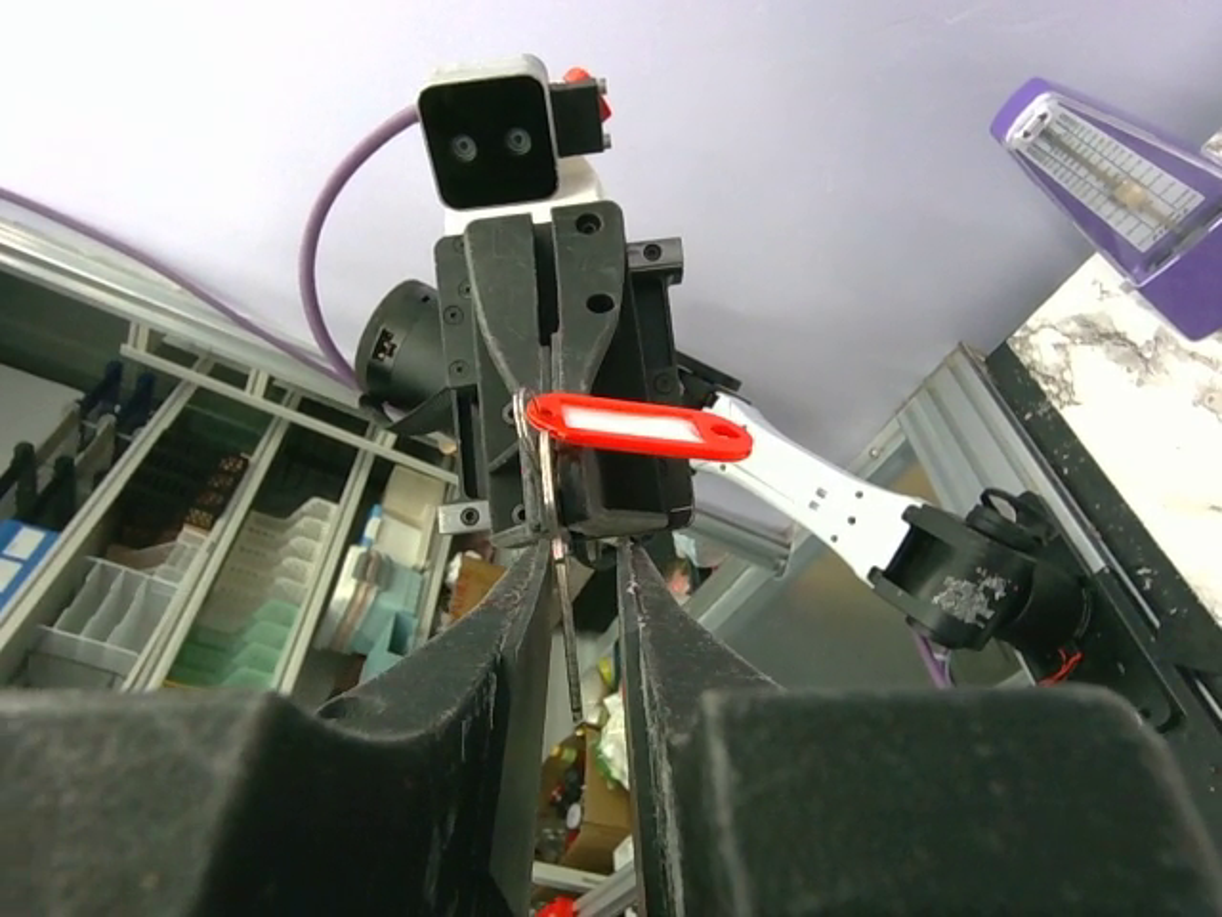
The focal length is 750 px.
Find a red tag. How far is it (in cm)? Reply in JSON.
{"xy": [613, 425], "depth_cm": 15.1}
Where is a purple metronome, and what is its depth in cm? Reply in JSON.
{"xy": [1135, 190], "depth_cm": 46.0}
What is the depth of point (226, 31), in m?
0.539
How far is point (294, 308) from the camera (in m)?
0.687
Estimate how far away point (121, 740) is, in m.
0.033
